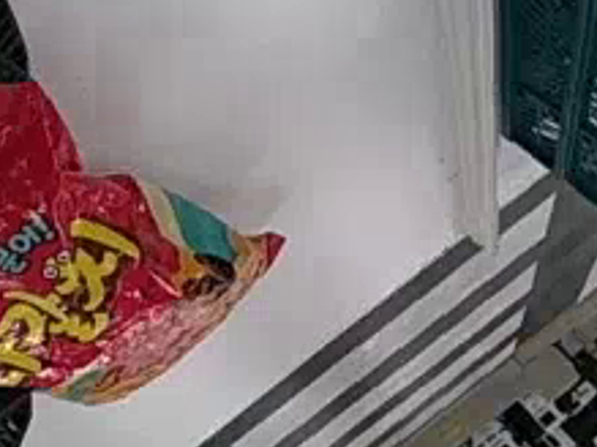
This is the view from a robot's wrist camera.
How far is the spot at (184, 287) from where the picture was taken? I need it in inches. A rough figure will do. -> 12 inches.
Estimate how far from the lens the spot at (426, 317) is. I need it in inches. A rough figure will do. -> 140 inches.
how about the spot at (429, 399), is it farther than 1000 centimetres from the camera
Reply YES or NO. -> NO.
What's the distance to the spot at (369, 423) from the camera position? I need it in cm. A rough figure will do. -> 468 centimetres.
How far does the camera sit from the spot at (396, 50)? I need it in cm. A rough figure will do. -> 40 centimetres.
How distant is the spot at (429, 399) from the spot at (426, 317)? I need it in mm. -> 2106 millimetres.
